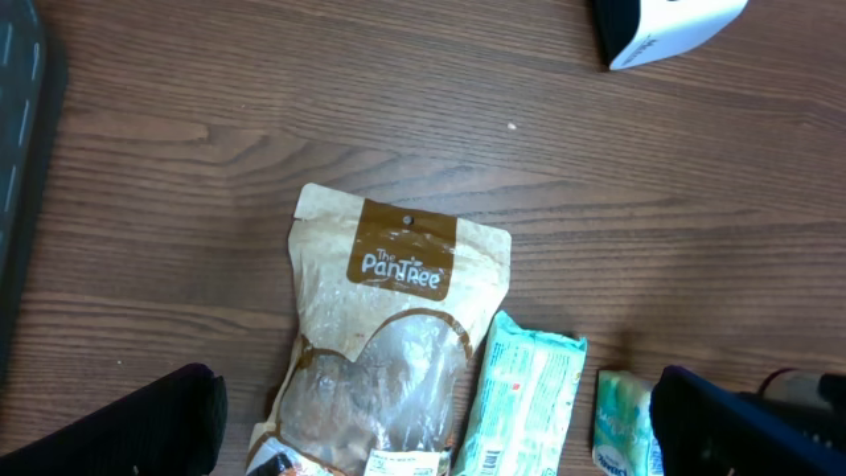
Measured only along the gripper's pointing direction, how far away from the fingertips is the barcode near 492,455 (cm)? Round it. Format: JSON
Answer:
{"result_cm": 13}
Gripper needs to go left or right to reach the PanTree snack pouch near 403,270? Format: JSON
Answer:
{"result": "left"}
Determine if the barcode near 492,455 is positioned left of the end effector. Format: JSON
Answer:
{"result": false}
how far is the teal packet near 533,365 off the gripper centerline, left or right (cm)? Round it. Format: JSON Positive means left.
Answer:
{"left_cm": -8}
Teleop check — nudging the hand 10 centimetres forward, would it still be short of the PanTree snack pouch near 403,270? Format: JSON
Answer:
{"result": true}
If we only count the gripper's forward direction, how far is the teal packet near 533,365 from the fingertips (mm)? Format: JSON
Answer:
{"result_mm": 163}
